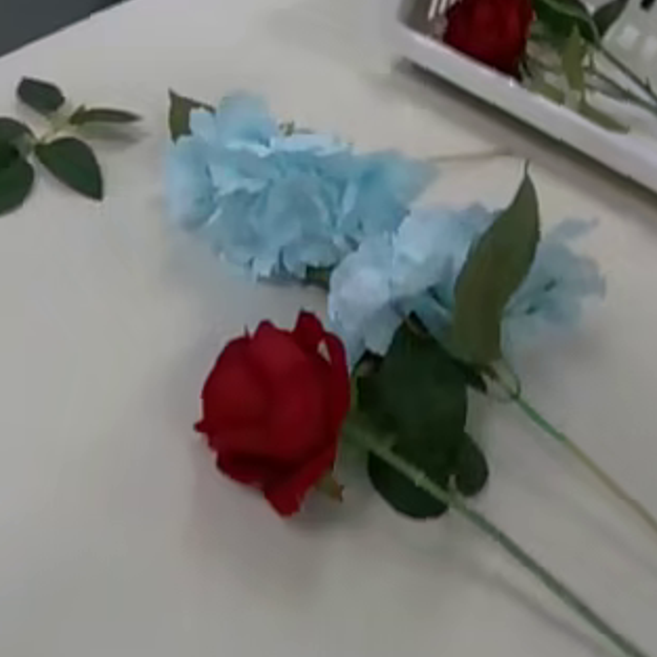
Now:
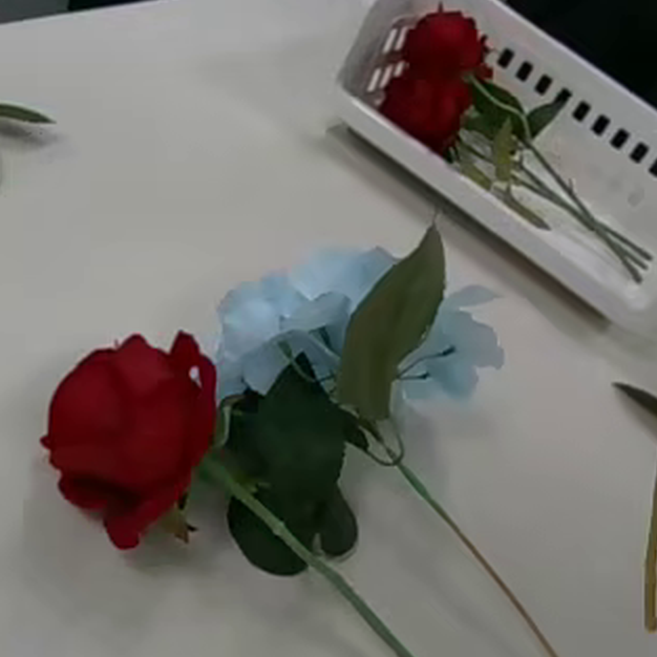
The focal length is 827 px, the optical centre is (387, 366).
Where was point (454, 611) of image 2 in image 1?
[588, 531]
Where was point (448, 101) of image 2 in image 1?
[511, 19]
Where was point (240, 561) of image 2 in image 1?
[386, 511]
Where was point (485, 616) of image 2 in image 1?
[618, 531]
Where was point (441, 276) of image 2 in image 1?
[536, 217]
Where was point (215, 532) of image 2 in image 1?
[360, 487]
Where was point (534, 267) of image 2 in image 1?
[619, 175]
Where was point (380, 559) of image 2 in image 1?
[512, 491]
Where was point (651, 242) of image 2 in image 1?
out of view
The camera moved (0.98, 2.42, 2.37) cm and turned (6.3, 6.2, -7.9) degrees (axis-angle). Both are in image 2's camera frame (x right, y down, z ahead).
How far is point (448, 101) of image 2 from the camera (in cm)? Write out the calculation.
Match in image 1: (511, 19)
Lens distortion: small
Without the rotation = (511, 19) rotated by (-6.3, -6.2, 7.9) degrees = (456, 138)
Disparity in y = 138 - 101 = 37 px
Pixels from centre = 138 - 366 = -228 px
Depth = (focal length · move down - pixels from centre · move ahead) / disparity = (827 · 2.42 - (-228) · 2.37) / 37 = (2001.34 - (-540.36)) / 37 = 2541.7 / 37 = 68.7 cm
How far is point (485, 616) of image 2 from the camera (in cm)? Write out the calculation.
Match in image 1: (618, 531)
Lens distortion: small
Without the rotation = (618, 531) rotated by (-6.3, -6.2, 7.9) degrees = (499, 648)
Disparity in y = 648 - 616 = 32 px
Pixels from centre = 648 - 366 = 282 px
Depth = (focal length · move down - pixels from centre · move ahead) / disparity = (827 · 2.42 - 282 · 2.37) / 32 = (2001.34 - 668.34) / 32 = 1333 / 32 = 41.7 cm
